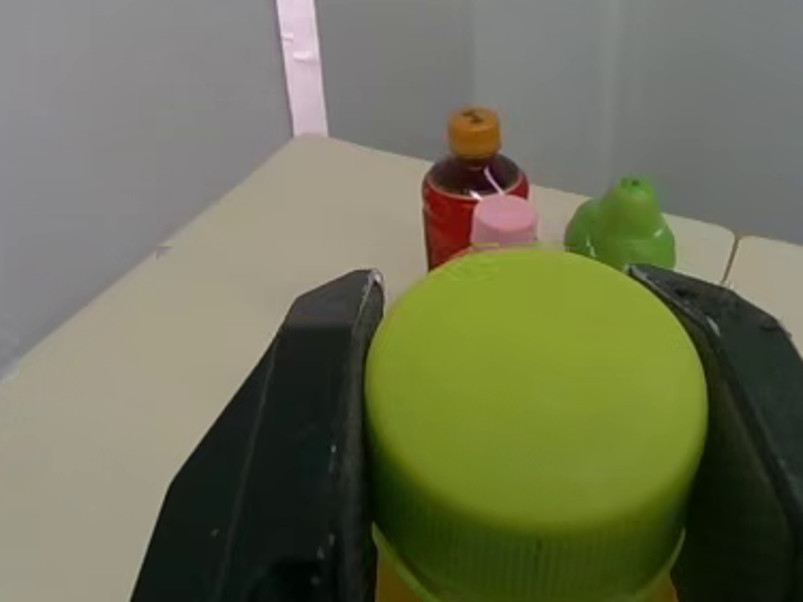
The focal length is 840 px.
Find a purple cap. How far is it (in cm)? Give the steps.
Position in the image: (504, 217)
Edges: (474, 221), (536, 221)
Size in the image = 536 - 474 = 62 px
Physical size ≈ 2.8 cm
Distance = focal length * physical size / size in the image = 840 * 2.8 / 62 = 37.9 cm
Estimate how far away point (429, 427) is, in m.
0.070
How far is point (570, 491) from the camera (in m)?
0.065
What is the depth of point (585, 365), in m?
0.073
